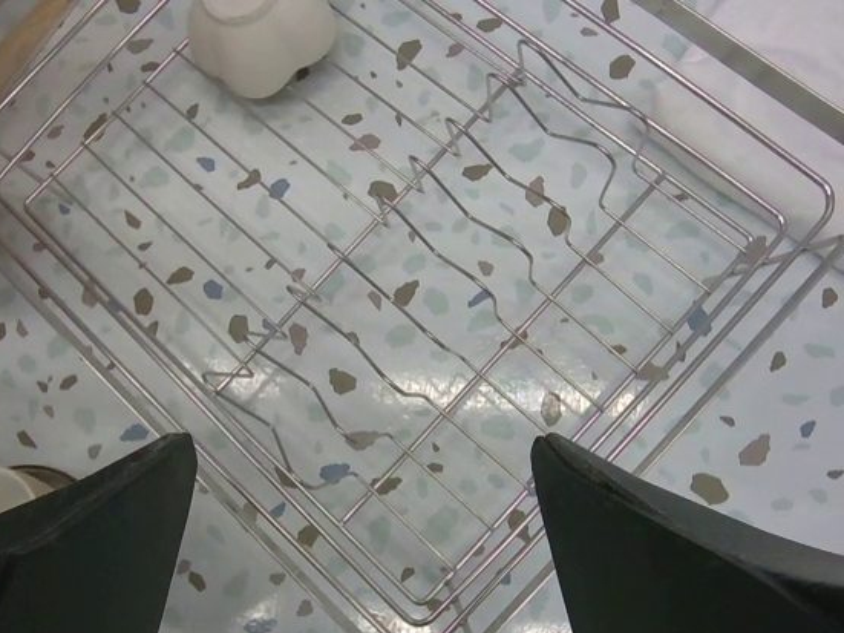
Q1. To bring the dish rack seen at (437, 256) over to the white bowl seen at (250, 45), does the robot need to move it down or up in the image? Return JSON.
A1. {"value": "up"}

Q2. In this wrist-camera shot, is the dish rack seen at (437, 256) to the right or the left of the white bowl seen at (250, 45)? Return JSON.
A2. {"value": "right"}

